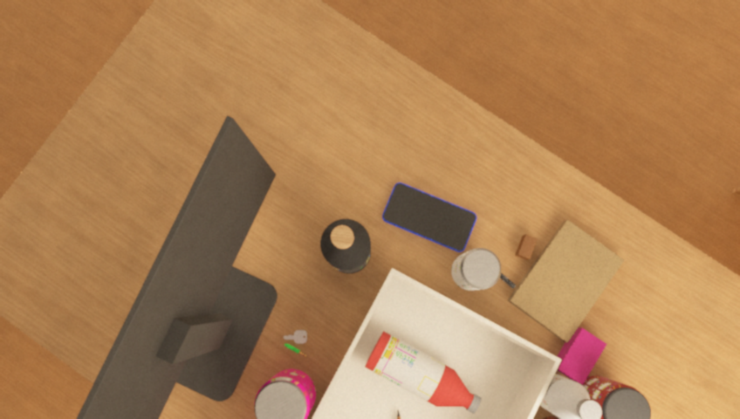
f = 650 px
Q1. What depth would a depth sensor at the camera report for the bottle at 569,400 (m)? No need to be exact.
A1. 0.95 metres

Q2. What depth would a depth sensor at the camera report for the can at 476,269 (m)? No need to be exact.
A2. 1.04 metres

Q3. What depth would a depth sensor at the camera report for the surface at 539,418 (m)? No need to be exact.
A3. 1.13 metres

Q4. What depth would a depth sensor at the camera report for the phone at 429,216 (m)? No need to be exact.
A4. 1.16 metres

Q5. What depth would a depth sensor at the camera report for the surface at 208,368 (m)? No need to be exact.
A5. 1.13 metres

